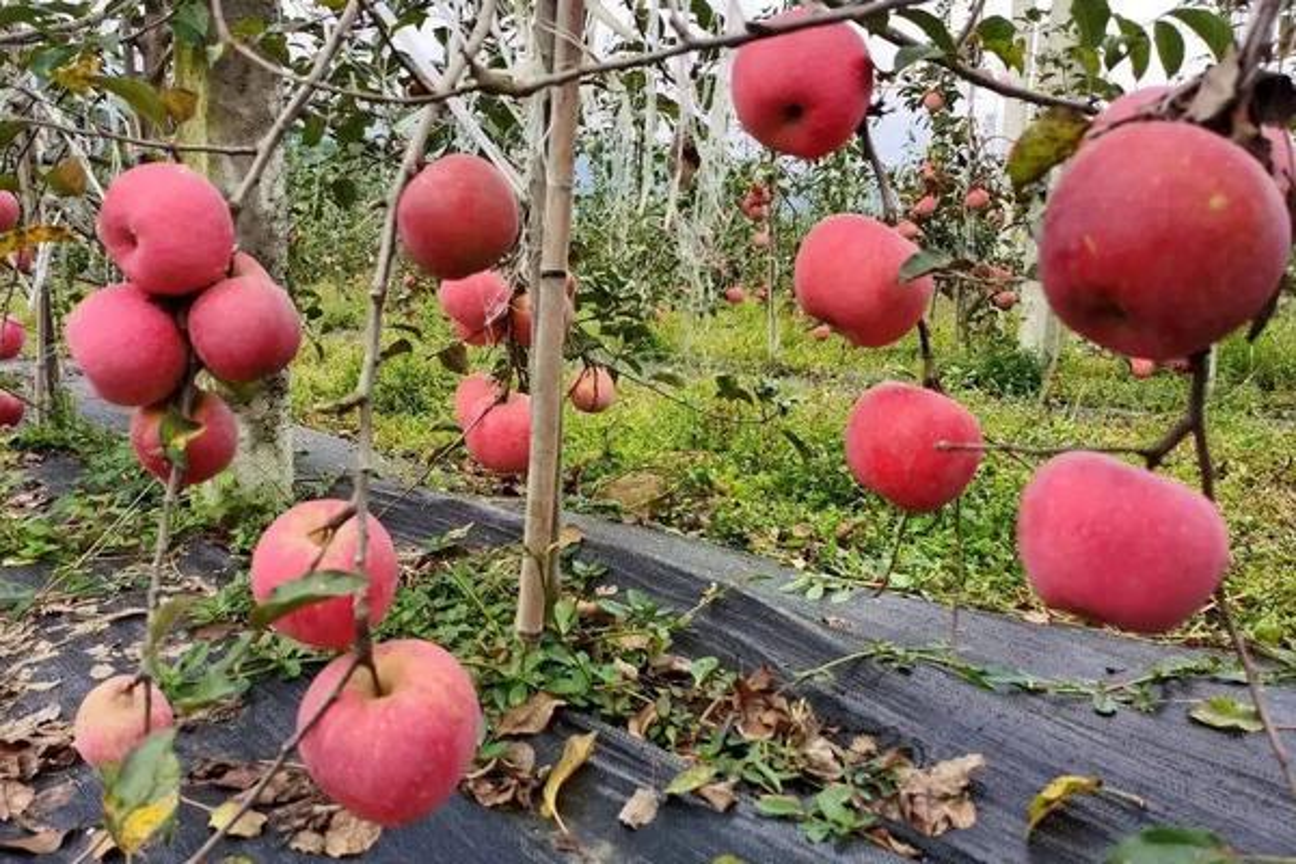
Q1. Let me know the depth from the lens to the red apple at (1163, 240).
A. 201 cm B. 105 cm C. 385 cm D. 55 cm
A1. D

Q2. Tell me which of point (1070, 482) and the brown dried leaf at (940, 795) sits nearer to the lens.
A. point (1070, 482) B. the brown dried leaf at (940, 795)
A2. A

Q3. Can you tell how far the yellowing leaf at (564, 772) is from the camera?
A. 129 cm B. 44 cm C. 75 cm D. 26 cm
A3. A

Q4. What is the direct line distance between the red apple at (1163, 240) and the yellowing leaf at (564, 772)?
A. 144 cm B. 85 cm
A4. B

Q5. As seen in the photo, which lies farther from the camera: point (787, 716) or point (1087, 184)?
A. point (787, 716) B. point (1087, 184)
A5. A

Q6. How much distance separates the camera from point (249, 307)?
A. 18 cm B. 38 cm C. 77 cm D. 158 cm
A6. C

